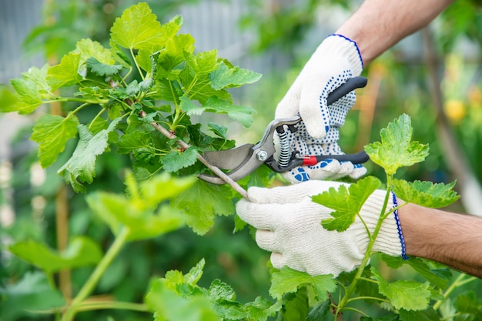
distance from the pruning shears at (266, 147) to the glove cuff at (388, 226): 163 millimeters
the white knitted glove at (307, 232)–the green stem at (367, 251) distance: 82 millimeters
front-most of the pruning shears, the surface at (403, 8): the pruning shears
